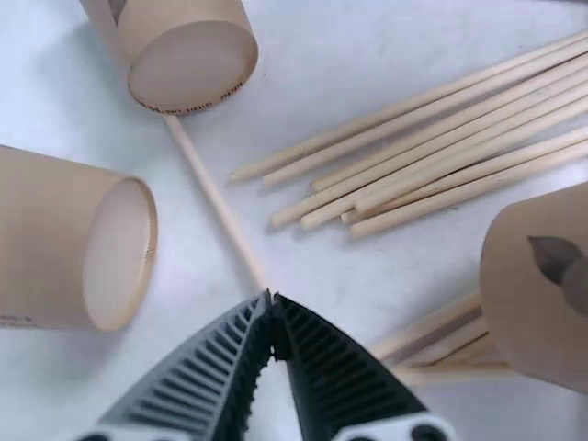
Input: Tell me the distance between the camera and the single chopstick at x=216, y=205. Tell me briefly.
Output: The single chopstick at x=216, y=205 sits 17.2 cm from the camera.
Input: Does the camera see the spot at pixel x=537, y=260 from a shorter distance than the spot at pixel x=372, y=419? True or false?
Output: false
Input: Please report the distance between the lens and the spot at pixel x=220, y=372. Use a full sentence.
Output: The picture puts the spot at pixel x=220, y=372 at a depth of 9.0 cm.
Input: Of the spot at pixel x=75, y=334 and the spot at pixel x=489, y=344, which has the smaller depth? Use a full sentence.
Output: Depth-wise, of the spot at pixel x=75, y=334 and the spot at pixel x=489, y=344, the nearer is the spot at pixel x=489, y=344.
